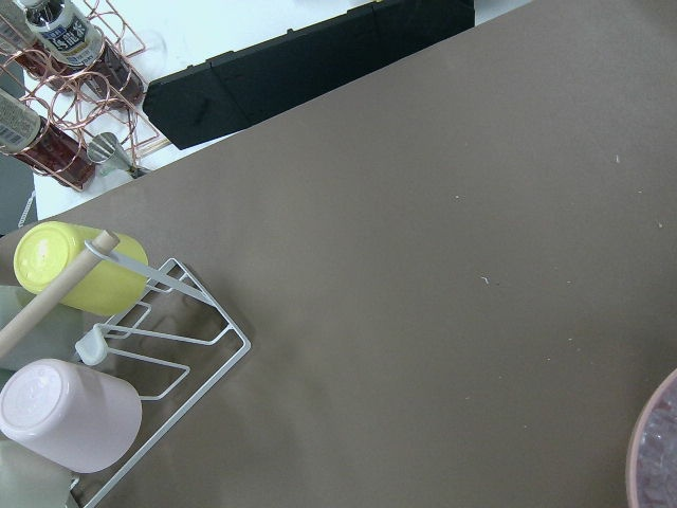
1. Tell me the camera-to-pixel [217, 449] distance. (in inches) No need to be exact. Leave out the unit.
18
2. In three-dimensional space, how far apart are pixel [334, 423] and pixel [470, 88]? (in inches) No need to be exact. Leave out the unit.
14
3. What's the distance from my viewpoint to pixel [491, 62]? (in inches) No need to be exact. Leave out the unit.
20
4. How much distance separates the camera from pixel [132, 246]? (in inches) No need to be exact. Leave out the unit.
17
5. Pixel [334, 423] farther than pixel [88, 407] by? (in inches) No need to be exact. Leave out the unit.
4
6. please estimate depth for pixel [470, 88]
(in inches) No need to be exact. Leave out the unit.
20
